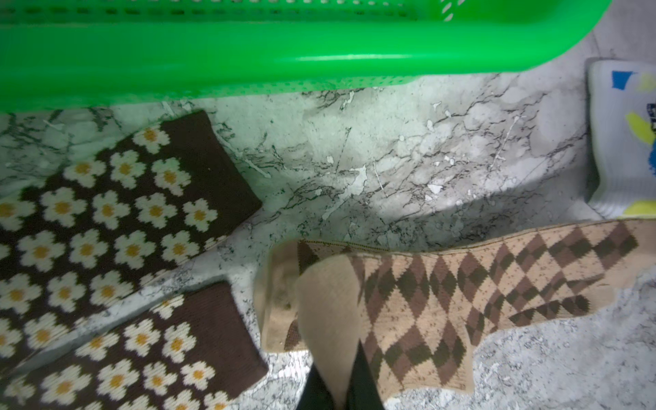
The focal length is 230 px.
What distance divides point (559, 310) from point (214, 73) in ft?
0.976

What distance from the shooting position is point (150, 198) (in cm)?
13.6

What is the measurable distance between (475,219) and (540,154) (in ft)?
0.282

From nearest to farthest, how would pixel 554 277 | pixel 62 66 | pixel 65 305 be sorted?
pixel 62 66 < pixel 65 305 < pixel 554 277

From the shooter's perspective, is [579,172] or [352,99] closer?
[352,99]

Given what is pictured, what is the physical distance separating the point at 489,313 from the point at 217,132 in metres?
0.242

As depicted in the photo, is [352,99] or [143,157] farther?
[352,99]

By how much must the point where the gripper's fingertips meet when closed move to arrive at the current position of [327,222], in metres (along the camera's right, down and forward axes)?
(-0.005, -0.041, 0.069)

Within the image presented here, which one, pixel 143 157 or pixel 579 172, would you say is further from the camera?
pixel 579 172

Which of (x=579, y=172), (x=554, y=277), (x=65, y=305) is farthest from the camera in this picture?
(x=579, y=172)

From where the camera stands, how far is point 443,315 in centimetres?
16.9

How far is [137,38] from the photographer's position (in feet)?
0.185

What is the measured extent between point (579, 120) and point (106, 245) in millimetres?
380

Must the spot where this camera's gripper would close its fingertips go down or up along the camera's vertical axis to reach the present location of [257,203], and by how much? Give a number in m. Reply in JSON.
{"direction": "up", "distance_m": 0.053}

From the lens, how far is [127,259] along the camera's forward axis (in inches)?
5.15

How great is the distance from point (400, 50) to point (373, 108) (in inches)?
4.01

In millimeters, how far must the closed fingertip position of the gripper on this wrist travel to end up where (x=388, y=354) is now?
71

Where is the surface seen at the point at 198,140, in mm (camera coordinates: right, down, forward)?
(-83, -39, 140)

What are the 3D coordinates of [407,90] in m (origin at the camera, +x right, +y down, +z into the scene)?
(0.055, -0.085, 0.174)

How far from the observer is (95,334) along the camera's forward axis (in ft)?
0.446

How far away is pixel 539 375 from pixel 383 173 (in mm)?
229

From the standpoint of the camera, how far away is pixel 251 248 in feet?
0.502

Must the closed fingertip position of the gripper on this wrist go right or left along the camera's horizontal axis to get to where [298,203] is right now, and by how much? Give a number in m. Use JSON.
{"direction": "left", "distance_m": 0.025}

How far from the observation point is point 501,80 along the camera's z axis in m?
0.192

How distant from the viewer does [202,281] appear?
0.148 meters

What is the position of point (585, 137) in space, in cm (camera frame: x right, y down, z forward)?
(23.5, -6.4, 21.5)

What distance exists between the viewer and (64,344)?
5.23 inches
